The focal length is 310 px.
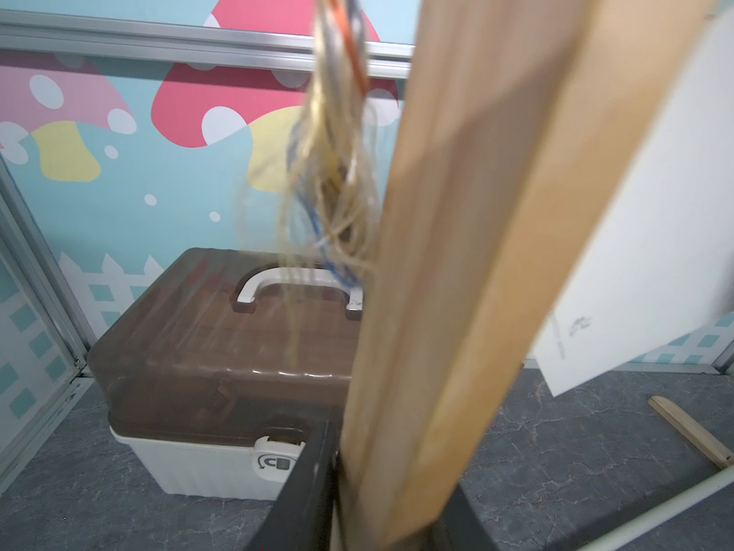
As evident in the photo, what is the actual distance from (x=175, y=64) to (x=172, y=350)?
29.0 cm

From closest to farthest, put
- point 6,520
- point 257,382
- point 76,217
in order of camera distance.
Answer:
point 257,382 < point 6,520 < point 76,217

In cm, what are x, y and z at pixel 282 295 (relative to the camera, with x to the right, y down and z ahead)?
(-8.5, 1.9, 31.3)

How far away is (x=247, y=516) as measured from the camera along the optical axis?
348mm

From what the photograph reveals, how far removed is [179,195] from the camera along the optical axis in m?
0.409

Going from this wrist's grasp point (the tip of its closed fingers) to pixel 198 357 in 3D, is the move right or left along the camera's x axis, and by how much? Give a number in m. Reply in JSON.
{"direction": "left", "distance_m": 0.134}

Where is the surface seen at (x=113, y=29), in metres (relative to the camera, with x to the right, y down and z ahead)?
(-0.248, -0.225, 0.297)

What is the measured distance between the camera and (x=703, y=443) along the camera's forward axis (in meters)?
0.459

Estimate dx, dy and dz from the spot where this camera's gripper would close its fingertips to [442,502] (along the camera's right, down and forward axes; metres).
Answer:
(0.013, -0.008, -0.038)

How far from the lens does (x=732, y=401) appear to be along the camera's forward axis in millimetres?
527

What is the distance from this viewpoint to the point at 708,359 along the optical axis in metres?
0.613

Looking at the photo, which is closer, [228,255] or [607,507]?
[228,255]

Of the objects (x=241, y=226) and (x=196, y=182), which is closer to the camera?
(x=196, y=182)

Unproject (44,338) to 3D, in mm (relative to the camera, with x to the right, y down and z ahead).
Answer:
(-487, 89, 472)

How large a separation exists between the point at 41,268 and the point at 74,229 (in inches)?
2.77

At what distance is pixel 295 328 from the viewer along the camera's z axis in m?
0.278

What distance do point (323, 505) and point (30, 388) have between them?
0.628m

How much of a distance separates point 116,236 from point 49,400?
267 mm

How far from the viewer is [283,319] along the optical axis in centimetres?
28.7

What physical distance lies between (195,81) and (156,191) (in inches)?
5.71

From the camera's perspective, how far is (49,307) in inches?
17.95

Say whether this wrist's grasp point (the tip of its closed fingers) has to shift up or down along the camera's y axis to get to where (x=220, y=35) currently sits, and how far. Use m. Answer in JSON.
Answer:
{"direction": "up", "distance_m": 0.272}

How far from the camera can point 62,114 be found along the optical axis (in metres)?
0.353

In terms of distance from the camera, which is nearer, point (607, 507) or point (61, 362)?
point (607, 507)

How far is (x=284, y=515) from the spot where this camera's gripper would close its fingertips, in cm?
4.0

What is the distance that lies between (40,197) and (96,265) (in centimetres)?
10.1

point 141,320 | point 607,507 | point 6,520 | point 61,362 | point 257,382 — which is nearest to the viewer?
point 257,382
